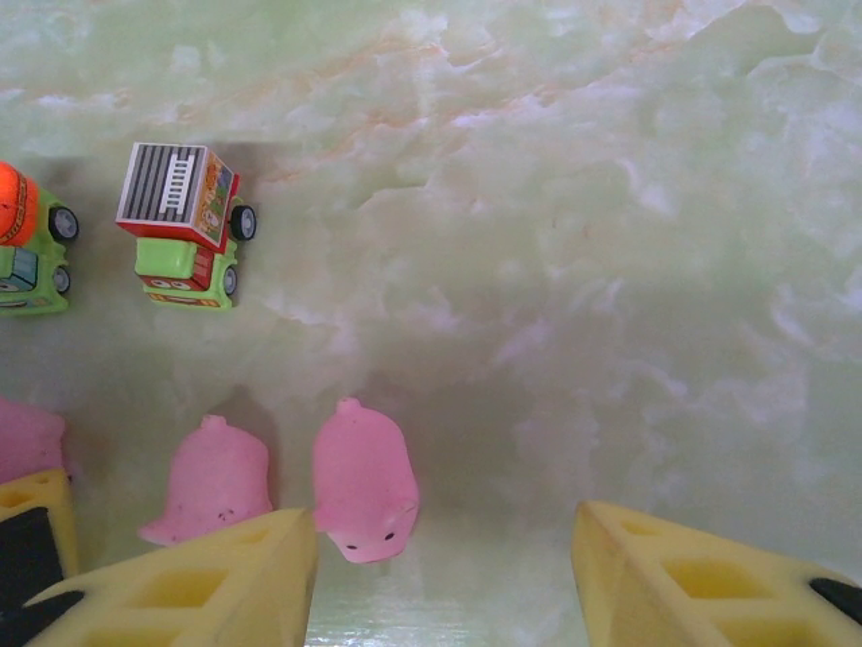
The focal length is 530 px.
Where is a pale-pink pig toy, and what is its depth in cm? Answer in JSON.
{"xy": [367, 491], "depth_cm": 15.2}
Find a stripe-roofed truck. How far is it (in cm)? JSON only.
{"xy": [181, 205], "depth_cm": 16.5}
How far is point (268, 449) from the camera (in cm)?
18.2
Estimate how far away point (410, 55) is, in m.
0.211
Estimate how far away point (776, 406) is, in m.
0.172
